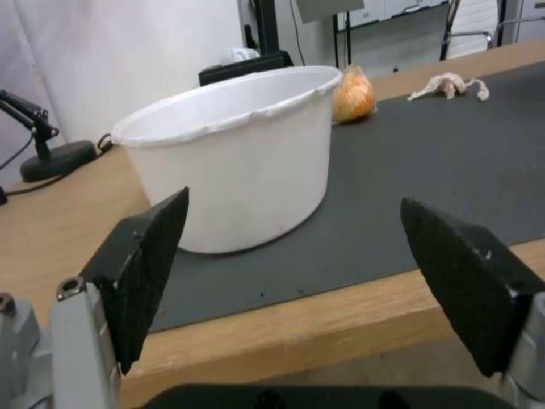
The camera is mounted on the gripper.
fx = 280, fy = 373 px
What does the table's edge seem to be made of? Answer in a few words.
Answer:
Light-coloured wood
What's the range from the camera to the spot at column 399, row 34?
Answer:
112.9 in
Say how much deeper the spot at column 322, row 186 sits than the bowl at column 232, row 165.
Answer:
2.7 in
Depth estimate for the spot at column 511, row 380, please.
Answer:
2.9 in
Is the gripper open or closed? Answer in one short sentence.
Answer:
The gripper is open.
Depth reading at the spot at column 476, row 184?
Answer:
10.3 in
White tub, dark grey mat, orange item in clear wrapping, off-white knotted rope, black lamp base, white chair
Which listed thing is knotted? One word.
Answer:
Rope
